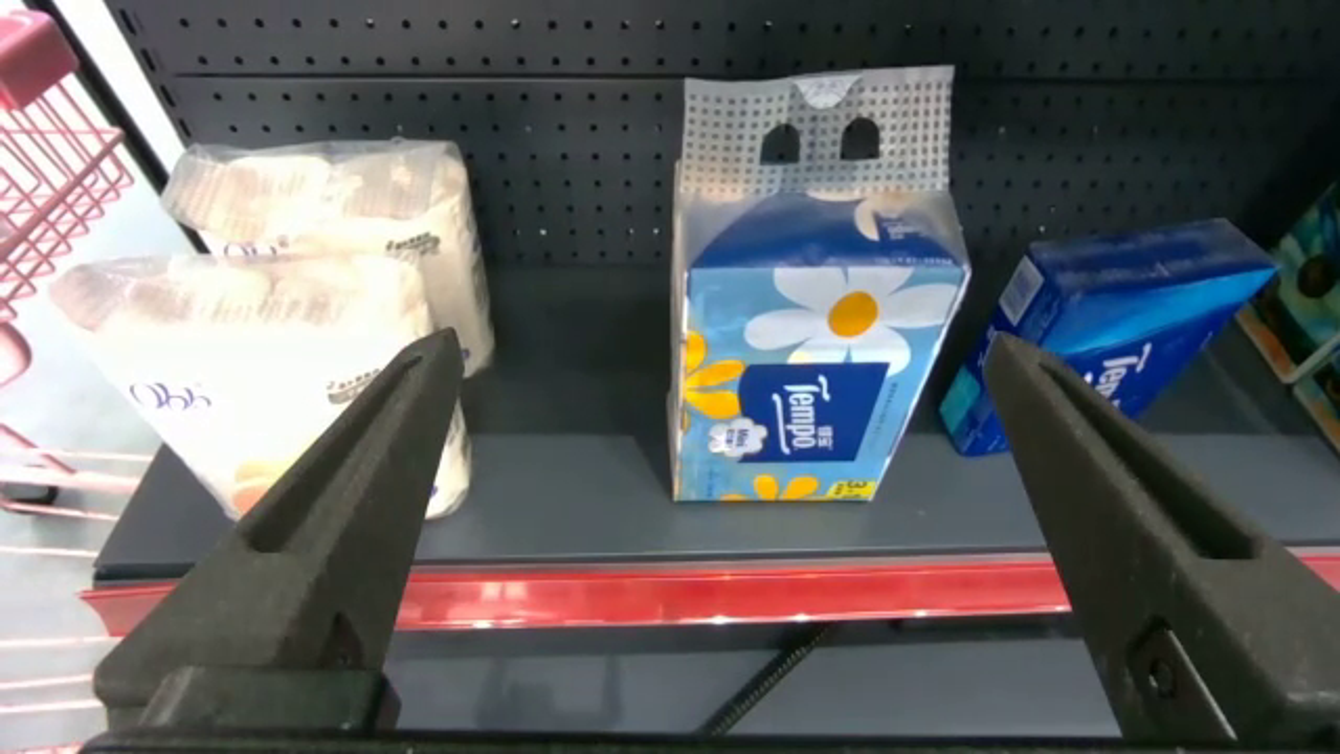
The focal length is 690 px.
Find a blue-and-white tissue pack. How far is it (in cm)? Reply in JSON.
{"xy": [821, 258], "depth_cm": 31.7}
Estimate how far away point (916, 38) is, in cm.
49.3
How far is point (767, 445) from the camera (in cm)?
41.1
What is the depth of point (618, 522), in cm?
45.0
